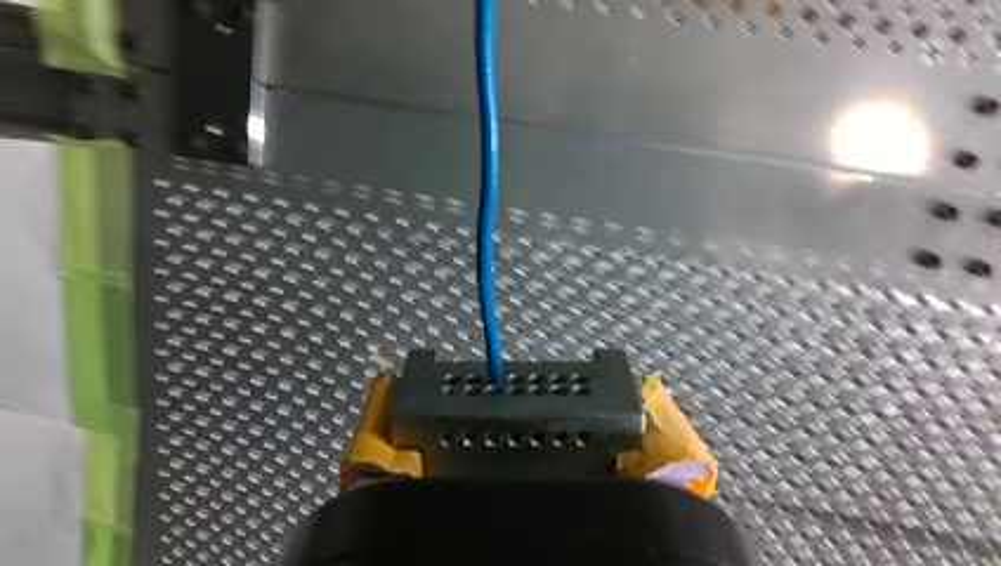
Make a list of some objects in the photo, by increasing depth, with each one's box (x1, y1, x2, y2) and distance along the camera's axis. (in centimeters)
- black metal bracket: [175, 0, 255, 163]; 42.6 cm
- green tape: [33, 0, 125, 78]; 43.4 cm
- green tape: [59, 139, 139, 566]; 47.7 cm
- white paper sheet: [0, 139, 68, 422]; 49.9 cm
- white paper sheet: [0, 410, 85, 566]; 54.6 cm

